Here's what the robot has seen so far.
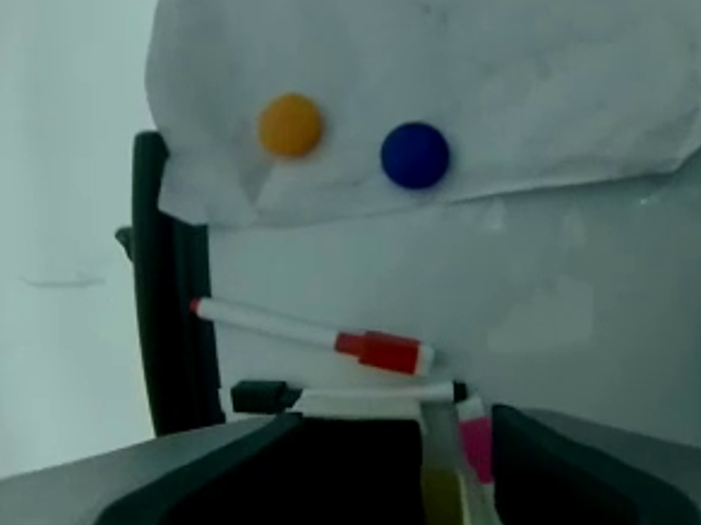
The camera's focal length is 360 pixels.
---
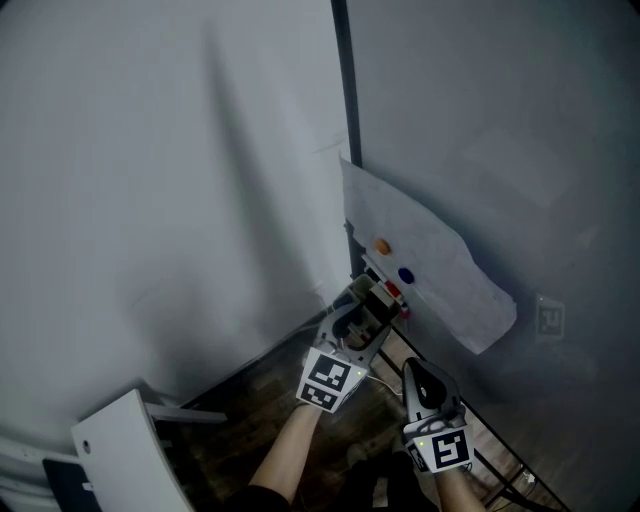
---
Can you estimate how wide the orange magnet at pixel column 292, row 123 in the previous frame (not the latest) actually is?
I'd say 0.031 m.
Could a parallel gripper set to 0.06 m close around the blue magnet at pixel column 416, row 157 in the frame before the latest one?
yes
